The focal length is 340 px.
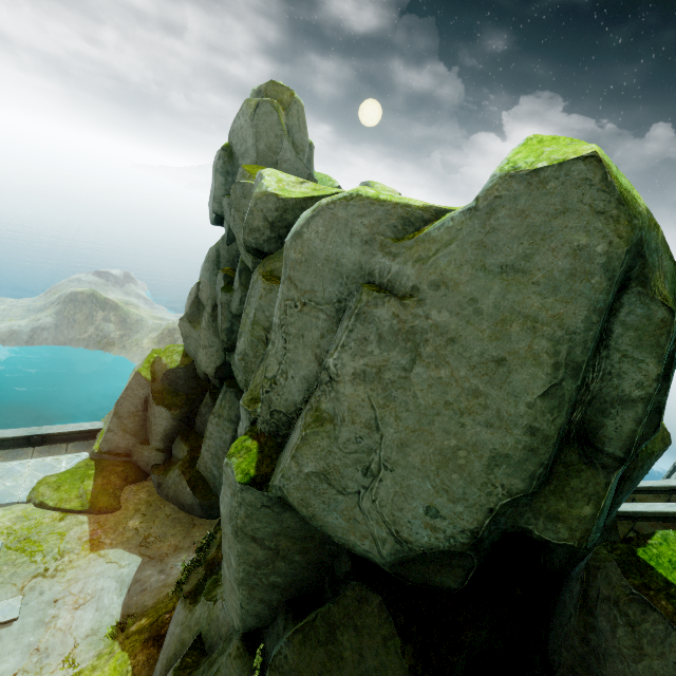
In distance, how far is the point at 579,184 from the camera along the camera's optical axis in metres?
3.17

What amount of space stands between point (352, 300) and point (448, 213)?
153cm

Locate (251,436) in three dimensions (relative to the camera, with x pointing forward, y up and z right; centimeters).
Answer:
(559, -163, -142)

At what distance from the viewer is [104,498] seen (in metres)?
16.6

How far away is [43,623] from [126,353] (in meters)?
43.1

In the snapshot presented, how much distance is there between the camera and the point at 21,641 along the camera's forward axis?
1152 centimetres

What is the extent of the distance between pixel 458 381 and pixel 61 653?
54.9 ft

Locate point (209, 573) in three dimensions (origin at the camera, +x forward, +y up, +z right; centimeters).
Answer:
(1098, -763, -417)

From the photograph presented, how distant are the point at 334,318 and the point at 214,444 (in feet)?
49.7

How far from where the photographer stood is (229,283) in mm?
14812

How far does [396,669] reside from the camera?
4.33 m

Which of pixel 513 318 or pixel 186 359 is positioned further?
pixel 186 359

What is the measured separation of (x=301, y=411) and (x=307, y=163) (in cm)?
1476

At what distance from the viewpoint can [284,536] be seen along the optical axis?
526 cm

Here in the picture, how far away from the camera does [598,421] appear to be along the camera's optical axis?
3.69 meters

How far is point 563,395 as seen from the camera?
333 centimetres

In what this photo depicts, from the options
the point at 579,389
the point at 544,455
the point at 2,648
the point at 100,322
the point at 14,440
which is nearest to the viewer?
the point at 544,455

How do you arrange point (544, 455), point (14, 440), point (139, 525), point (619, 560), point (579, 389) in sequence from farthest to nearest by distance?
1. point (14, 440)
2. point (139, 525)
3. point (619, 560)
4. point (579, 389)
5. point (544, 455)

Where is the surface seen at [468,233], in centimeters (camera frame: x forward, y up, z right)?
(357, 110, 138)

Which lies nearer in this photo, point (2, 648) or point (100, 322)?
point (2, 648)

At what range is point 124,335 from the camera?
5094 centimetres

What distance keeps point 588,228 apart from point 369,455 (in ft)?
10.9

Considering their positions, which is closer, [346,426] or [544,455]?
[544,455]
